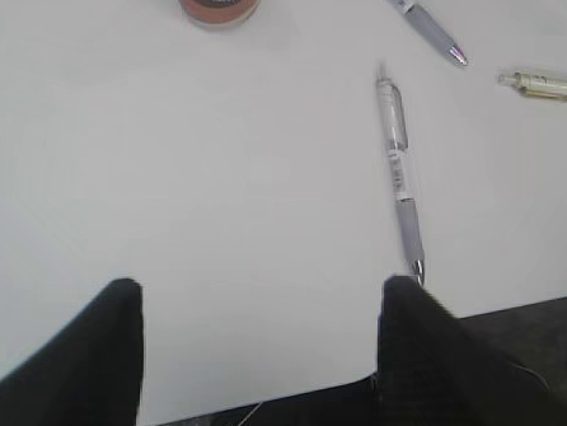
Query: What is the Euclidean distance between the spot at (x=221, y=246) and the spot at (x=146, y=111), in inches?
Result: roughly 3.9in
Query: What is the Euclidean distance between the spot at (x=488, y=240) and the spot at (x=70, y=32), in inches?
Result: roughly 12.1in
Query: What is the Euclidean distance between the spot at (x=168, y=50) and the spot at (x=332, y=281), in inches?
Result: roughly 7.3in
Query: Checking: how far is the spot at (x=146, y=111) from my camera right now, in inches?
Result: 15.7in from the camera.
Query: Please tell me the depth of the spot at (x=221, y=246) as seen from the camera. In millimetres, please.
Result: Roughly 396mm.
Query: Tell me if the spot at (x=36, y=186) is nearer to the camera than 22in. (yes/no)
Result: yes
